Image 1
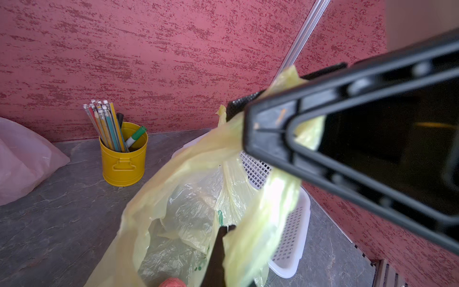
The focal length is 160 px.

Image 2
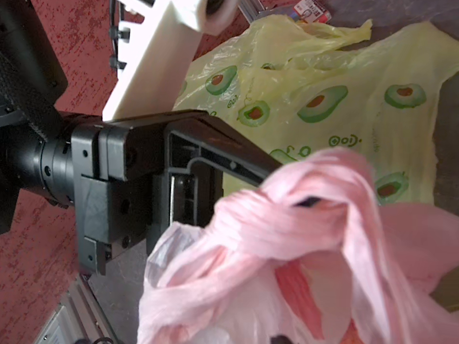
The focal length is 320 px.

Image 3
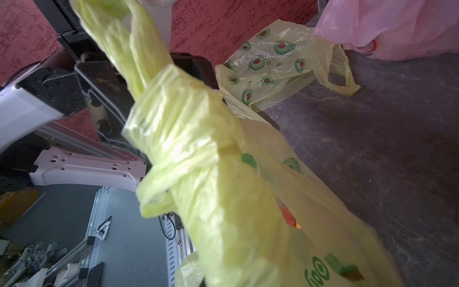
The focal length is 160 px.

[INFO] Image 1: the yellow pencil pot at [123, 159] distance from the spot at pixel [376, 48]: 791 mm
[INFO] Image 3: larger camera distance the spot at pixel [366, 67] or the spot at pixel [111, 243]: the spot at pixel [111, 243]
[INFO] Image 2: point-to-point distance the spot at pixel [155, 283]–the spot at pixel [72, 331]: 615 mm
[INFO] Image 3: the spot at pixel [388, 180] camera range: 280 mm
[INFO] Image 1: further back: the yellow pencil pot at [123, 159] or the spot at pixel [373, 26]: the spot at pixel [373, 26]
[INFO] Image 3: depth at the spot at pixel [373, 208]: 273 mm
